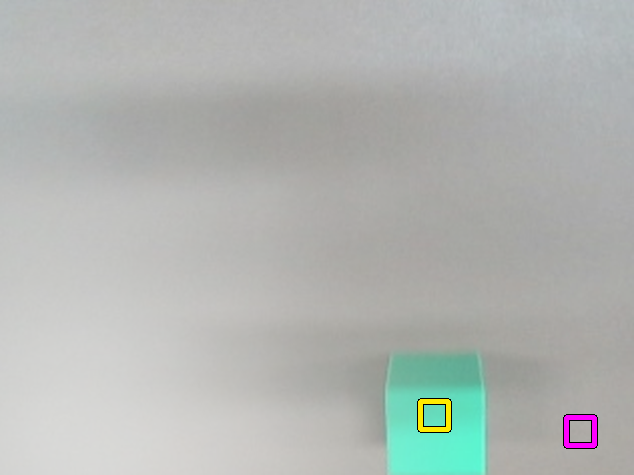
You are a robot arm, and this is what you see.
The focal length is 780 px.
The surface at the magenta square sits 289 millimetres from the camera.
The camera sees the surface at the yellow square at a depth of 260 millimetres.
